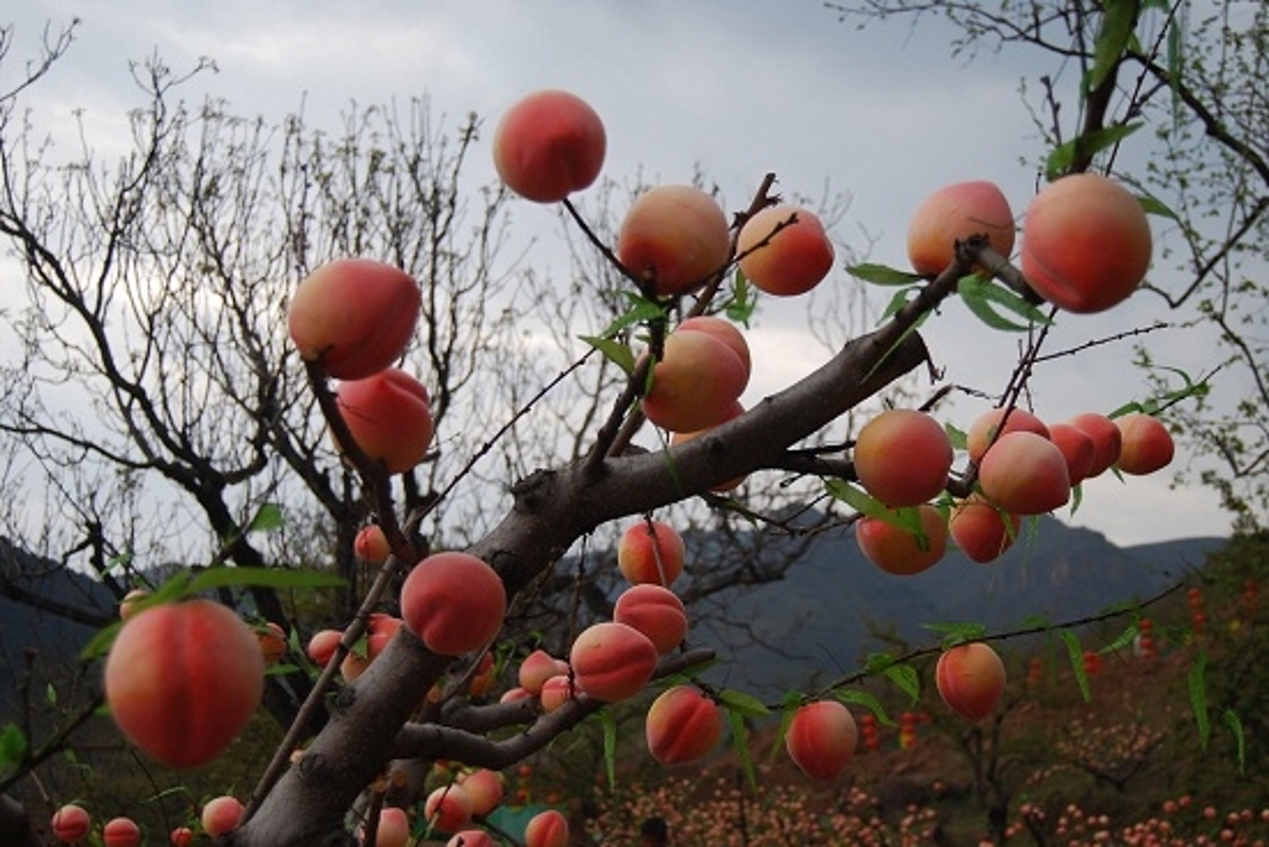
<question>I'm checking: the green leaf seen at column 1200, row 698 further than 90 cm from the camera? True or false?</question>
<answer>True.</answer>
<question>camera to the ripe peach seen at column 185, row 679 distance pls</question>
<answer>Approximately 76.7 cm.</answer>
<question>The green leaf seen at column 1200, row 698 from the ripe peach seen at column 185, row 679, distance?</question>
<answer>Approximately 77.8 cm.</answer>
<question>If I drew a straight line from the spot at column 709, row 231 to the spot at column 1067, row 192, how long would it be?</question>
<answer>Approximately 20.4 cm.</answer>
